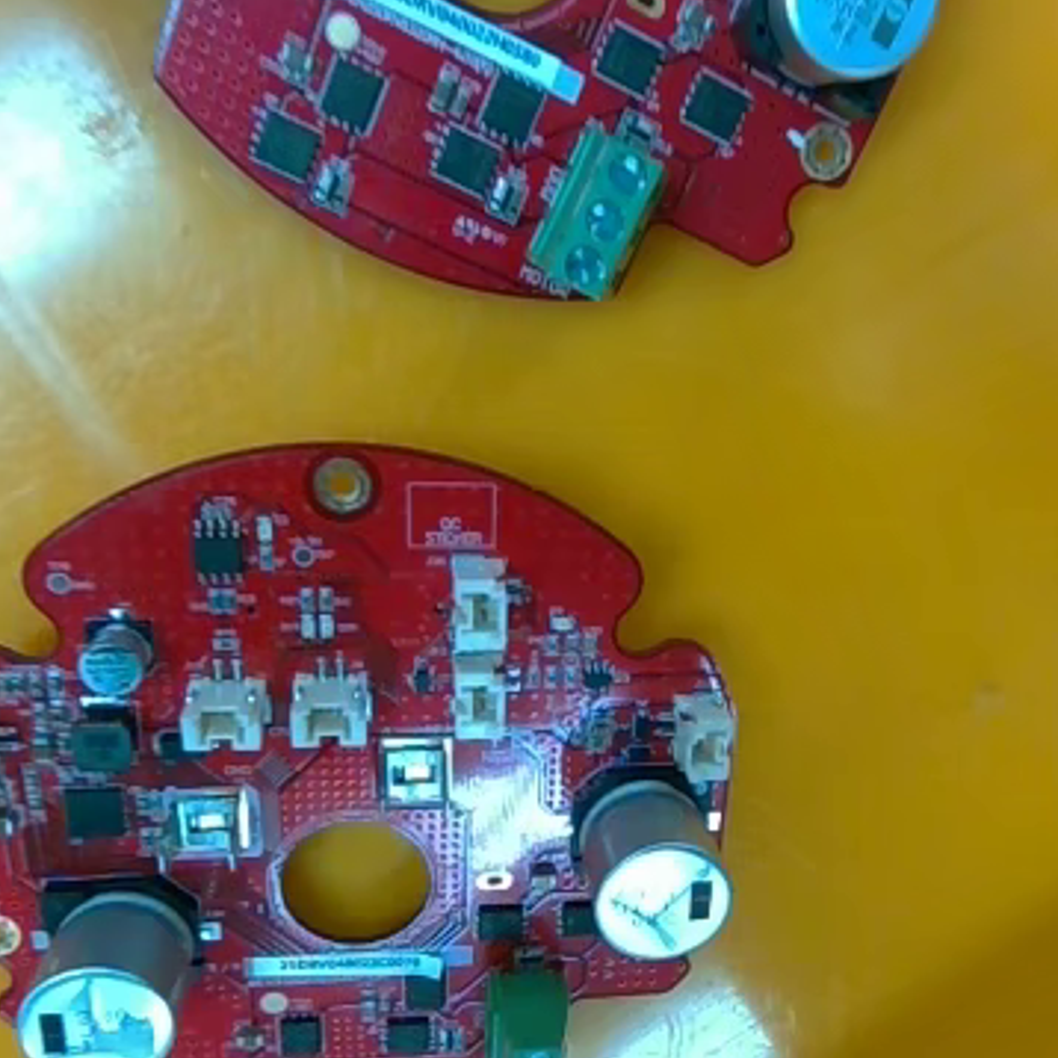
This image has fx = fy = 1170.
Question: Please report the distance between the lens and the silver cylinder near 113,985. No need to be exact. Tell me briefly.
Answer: Looks like 0.12 m.

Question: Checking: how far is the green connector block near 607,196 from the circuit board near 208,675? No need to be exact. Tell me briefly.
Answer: 0.07 m or so.

